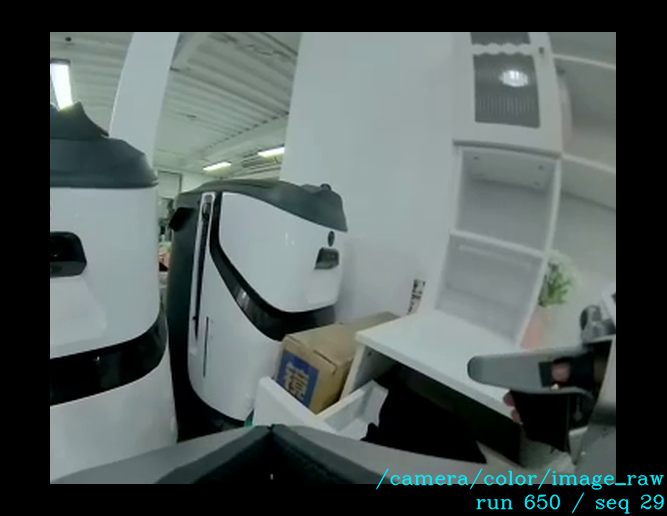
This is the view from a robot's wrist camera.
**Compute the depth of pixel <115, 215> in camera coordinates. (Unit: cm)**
roughly 31.1 cm

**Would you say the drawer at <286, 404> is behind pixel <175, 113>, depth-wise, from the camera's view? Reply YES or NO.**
NO

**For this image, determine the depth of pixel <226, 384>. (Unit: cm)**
roughly 66.3 cm

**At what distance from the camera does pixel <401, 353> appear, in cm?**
roughly 38.0 cm

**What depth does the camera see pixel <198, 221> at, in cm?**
roughly 75.5 cm

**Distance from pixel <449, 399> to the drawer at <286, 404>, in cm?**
roughly 32.8 cm

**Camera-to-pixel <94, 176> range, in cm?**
roughly 27.2 cm

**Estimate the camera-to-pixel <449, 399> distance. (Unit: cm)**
roughly 37.9 cm

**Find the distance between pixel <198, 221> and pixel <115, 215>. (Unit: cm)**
roughly 45.7 cm

